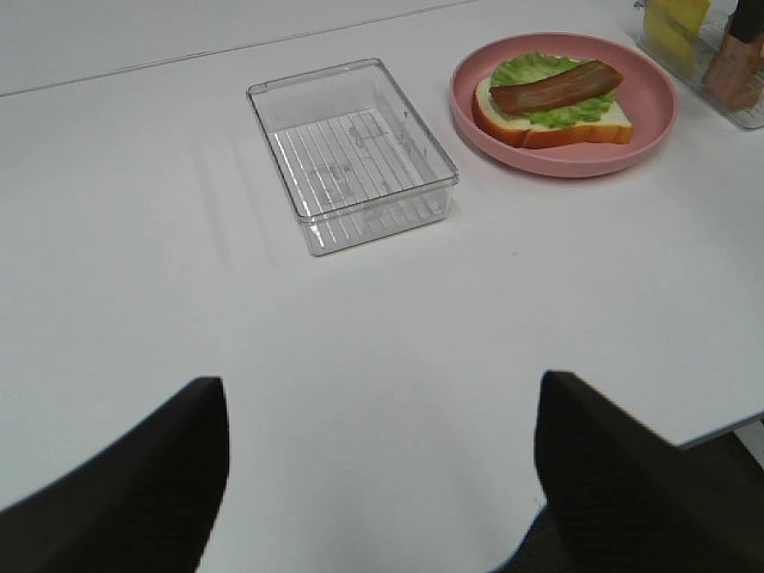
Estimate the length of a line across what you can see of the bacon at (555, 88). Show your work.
Real span ≈ 12.3 cm
Opposite edges: (498, 104), (618, 72)
Apparent span = √((618 - 498)² + (104 - 72)²) = 124 px
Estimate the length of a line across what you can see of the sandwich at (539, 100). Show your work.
Real span ≈ 13.2 cm
Opposite edges: (473, 100), (616, 100)
Apparent span = 616 - 473 = 143 px
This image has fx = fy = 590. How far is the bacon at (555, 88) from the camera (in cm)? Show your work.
Distance from the camera = focal length × real span / apparent span = 590 × 12.3 / 124 = 58.5 cm
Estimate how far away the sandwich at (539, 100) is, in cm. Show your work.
Distance from the camera = focal length × real span / apparent span = 590 × 13.2 / 143 = 54.5 cm
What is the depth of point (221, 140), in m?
0.576
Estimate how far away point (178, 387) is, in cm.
40.1
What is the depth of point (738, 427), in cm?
38.0
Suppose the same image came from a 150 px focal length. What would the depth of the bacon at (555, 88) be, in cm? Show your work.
Distance from the camera = focal length × real span / apparent span = 150 × 12.3 / 124 = 14.9 cm
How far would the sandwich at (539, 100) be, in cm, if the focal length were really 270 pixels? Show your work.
Distance from the camera = focal length × real span / apparent span = 270 × 13.2 / 143 = 24.9 cm
